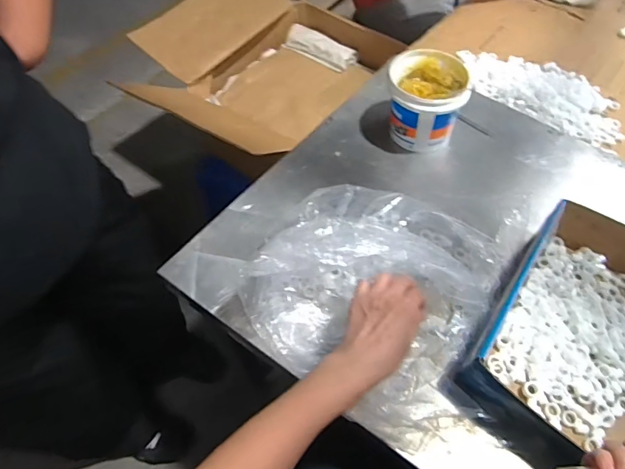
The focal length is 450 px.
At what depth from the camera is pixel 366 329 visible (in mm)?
447

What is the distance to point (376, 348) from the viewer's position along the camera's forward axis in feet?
1.423

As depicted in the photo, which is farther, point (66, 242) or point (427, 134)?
point (427, 134)

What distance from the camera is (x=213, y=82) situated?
1325 millimetres

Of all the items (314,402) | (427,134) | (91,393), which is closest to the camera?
(314,402)

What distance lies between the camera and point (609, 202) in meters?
0.707

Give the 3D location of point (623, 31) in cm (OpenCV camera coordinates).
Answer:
(74.1, -48.3, 100.8)

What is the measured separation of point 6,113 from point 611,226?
0.713 meters

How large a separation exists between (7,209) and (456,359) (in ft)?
1.637

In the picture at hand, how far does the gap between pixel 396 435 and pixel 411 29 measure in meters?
1.118

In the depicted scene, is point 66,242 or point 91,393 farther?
point 91,393

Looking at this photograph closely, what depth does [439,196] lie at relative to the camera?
2.359 ft

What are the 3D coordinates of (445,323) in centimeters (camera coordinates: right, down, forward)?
(17.3, 11.5, 57.0)

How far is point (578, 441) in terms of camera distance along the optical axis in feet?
1.594

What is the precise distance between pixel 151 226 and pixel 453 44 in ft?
4.885

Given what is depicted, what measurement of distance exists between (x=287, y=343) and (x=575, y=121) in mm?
693

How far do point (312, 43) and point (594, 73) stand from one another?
761mm

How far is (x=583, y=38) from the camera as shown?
1006 mm

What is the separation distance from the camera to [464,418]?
49.7 cm

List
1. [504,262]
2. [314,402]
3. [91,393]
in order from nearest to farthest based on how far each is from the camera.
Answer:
[314,402] → [504,262] → [91,393]

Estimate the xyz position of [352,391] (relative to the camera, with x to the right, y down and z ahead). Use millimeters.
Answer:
(40, 151, 430)

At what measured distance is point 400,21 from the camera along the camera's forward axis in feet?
4.154

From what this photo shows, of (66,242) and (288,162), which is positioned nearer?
(66,242)
